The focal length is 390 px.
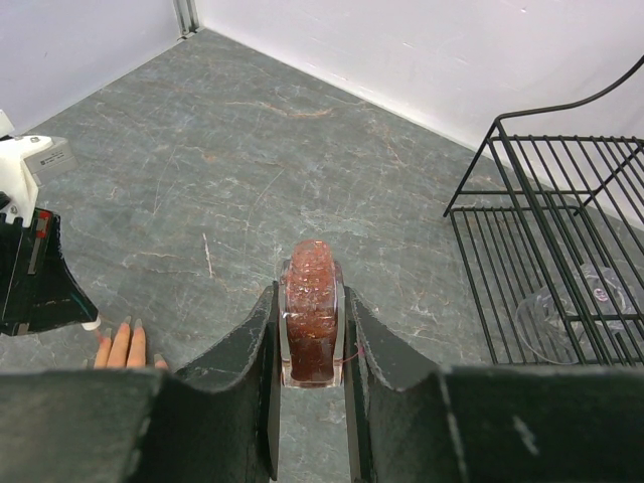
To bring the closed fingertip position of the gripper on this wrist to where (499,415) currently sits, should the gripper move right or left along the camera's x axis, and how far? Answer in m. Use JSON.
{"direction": "right", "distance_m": 0.016}

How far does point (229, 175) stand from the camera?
567mm

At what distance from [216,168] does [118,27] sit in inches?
15.34

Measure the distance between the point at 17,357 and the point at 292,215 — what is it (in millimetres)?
344

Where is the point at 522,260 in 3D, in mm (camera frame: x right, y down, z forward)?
(266, 23, 513)

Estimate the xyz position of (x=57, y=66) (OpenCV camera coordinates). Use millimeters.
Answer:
(-448, -299, 664)

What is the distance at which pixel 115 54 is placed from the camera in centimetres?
73.8

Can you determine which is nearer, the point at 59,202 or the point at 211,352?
the point at 211,352

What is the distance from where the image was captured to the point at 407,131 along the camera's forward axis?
643 millimetres

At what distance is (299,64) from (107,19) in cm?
34.8

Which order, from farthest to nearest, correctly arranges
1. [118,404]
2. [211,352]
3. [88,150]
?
1. [88,150]
2. [211,352]
3. [118,404]

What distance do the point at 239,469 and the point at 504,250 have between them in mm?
526

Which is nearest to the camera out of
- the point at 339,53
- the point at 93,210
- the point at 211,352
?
the point at 211,352

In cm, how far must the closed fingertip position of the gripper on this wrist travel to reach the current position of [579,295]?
24.8

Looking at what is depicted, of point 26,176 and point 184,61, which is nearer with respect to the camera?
point 26,176

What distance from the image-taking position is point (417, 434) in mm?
46

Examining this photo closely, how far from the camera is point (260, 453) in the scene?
0.265ft

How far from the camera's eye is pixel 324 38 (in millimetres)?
679

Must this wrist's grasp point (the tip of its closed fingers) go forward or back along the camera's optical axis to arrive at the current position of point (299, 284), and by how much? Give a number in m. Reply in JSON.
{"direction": "back", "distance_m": 0.030}

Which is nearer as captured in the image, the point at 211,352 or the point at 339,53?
the point at 211,352

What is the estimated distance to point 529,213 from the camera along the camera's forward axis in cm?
55.2

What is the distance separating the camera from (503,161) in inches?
24.03

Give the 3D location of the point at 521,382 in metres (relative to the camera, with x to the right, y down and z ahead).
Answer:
(0.017, 0.012, 0.033)

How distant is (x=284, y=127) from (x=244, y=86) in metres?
0.129

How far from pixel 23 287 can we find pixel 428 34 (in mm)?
586

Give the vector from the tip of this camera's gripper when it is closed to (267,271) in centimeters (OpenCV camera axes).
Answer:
(-6.3, 1.5, 33.4)

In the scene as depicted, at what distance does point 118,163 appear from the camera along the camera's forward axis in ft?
1.864
